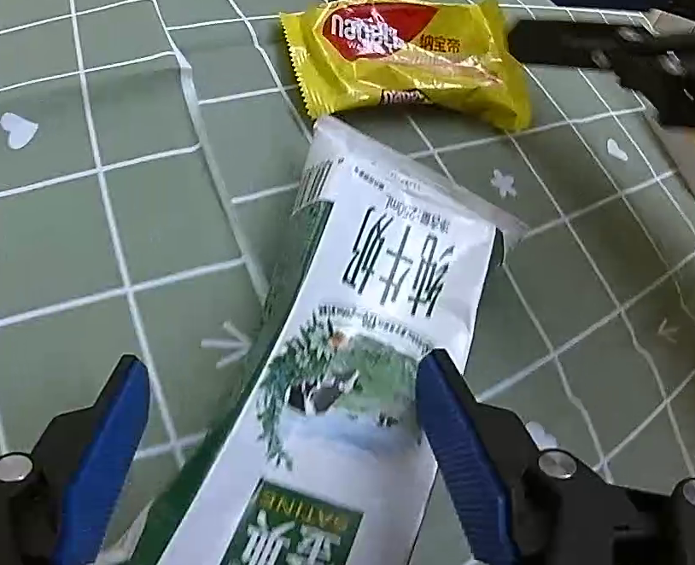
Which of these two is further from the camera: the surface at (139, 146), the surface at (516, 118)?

The surface at (516, 118).

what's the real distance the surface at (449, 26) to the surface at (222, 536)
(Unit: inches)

9.0 inches.

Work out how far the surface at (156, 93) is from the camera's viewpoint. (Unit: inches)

7.3 inches.

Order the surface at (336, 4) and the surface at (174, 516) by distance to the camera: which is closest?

The surface at (174, 516).

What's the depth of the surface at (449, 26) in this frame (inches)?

8.9 inches.

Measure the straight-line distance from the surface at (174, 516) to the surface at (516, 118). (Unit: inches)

8.5 inches.

